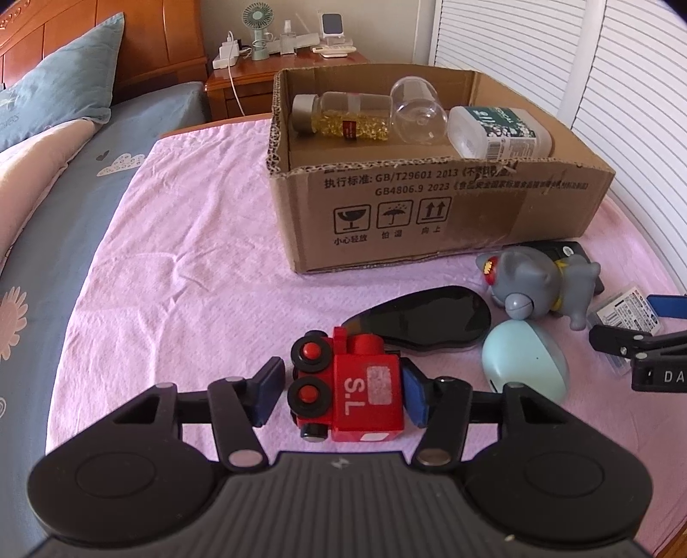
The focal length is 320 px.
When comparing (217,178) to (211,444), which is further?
(217,178)

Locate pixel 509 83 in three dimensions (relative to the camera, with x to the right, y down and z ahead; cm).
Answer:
(46.3, -55.7, 64.8)

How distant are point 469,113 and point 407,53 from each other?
1126mm

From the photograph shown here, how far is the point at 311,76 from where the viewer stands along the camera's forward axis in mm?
301

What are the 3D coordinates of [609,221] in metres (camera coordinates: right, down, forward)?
(0.294, -0.073, 0.251)

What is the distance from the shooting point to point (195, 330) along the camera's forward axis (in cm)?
17.8

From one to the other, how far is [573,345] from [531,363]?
6.2 cm

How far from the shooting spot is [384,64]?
0.30m

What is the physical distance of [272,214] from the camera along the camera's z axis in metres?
0.24

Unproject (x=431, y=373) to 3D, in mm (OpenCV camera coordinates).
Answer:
(49, 46, 163)

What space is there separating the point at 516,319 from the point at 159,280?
231mm

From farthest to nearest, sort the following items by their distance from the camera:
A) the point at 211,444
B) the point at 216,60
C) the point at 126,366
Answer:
the point at 216,60 → the point at 126,366 → the point at 211,444

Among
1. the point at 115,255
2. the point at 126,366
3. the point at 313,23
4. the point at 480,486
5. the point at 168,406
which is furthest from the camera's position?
the point at 313,23

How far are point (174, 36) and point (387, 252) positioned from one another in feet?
3.36

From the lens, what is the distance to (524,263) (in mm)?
147

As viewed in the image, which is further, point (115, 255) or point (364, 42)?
point (364, 42)

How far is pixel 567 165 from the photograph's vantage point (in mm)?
155

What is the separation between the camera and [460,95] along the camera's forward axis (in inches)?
13.37

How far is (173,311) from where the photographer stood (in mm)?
185

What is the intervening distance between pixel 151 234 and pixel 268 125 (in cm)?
19.6

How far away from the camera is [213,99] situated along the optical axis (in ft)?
2.32

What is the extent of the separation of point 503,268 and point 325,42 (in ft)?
3.39
